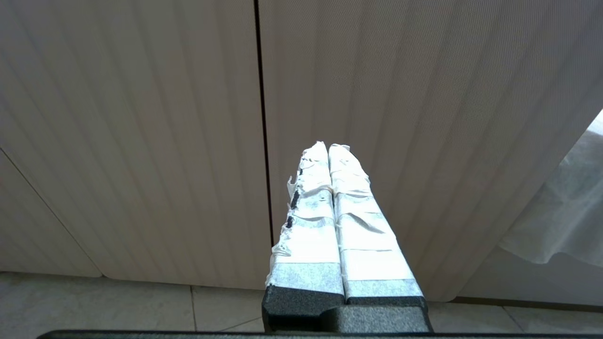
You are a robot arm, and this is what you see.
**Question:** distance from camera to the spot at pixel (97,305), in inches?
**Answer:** 28.4 inches

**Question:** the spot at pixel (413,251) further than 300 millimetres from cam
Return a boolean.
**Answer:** True

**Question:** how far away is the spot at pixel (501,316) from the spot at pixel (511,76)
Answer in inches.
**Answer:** 26.4 inches

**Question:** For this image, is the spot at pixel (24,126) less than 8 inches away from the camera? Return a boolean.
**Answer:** False

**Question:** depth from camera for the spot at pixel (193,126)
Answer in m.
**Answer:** 0.415 metres

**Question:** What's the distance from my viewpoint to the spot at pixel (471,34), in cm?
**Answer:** 32.0 centimetres

